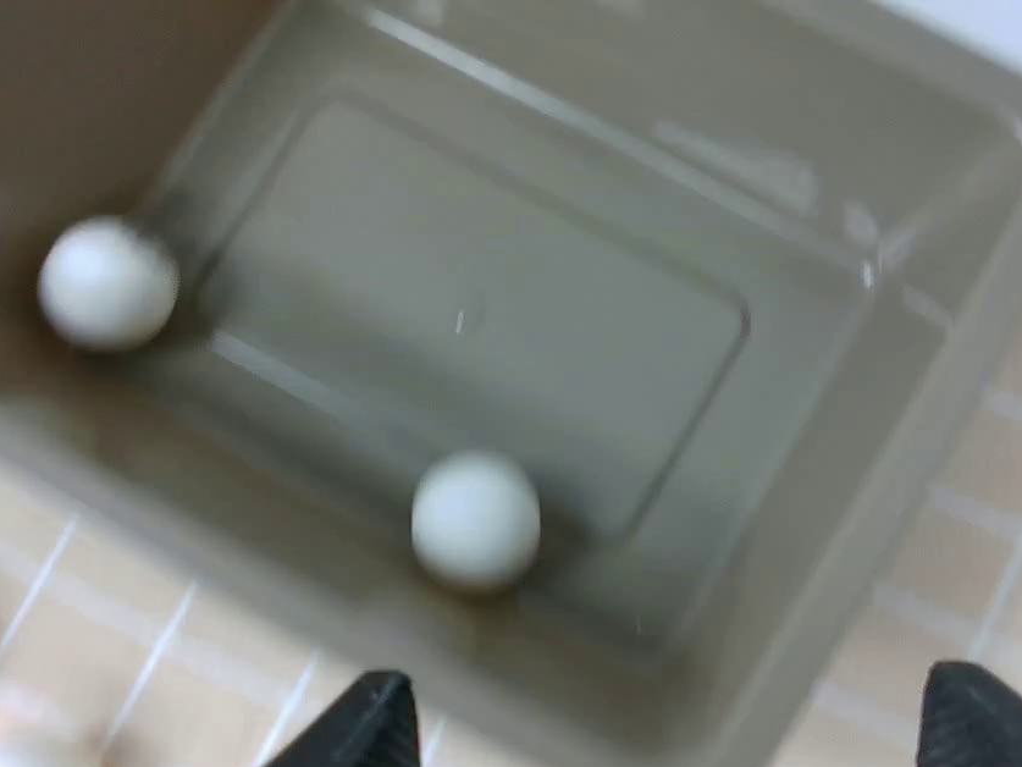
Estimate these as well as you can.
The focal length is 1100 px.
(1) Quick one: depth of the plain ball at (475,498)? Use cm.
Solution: 33.2 cm
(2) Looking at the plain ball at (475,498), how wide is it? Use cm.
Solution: 3.9 cm
